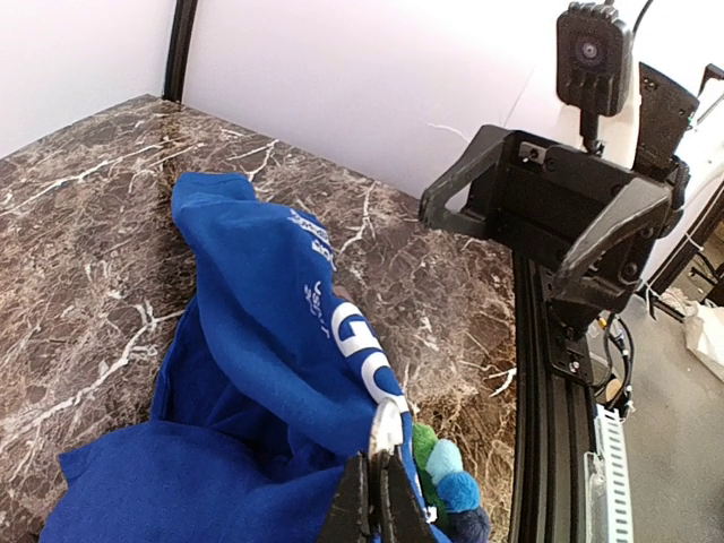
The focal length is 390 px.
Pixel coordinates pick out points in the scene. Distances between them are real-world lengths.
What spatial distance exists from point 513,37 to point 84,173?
60.5 cm

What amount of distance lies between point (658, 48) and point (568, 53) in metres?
0.446

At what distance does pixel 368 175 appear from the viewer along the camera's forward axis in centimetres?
64.9

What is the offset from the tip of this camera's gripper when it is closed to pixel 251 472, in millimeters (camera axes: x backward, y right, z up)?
(-118, -67, -70)

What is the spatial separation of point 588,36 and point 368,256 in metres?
0.335

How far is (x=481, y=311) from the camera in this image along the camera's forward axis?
43.1cm

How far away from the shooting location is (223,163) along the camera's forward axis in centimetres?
49.8

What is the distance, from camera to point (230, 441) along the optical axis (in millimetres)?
227

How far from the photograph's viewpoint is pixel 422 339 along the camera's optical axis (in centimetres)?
37.1

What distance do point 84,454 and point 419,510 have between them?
235 mm

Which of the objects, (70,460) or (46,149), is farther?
(46,149)

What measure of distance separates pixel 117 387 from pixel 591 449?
1.434ft

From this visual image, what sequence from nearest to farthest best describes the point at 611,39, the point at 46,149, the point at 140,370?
the point at 611,39 < the point at 140,370 < the point at 46,149

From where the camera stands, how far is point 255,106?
643mm

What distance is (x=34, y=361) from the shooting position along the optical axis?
0.222 m

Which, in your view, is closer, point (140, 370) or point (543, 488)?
point (140, 370)

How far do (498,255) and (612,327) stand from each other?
0.199 metres

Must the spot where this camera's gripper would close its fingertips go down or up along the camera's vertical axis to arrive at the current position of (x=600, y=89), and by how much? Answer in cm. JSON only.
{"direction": "up", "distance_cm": 14.2}

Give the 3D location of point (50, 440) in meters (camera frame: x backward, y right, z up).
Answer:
(-0.189, -0.208, -0.116)

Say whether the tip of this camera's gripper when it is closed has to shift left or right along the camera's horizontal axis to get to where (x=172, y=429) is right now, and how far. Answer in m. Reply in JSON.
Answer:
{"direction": "left", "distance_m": 0.121}

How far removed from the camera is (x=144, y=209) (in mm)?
383

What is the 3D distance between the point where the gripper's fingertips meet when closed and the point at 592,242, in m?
0.110

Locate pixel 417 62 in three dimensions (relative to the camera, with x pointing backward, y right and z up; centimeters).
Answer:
(-52.2, 9.3, 31.0)

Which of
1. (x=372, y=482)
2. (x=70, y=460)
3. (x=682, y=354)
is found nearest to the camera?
(x=372, y=482)

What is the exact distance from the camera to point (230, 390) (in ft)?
0.813

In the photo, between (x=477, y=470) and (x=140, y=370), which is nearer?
(x=140, y=370)

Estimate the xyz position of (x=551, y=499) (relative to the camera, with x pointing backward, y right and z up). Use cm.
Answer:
(-27.2, 17.3, -20.3)
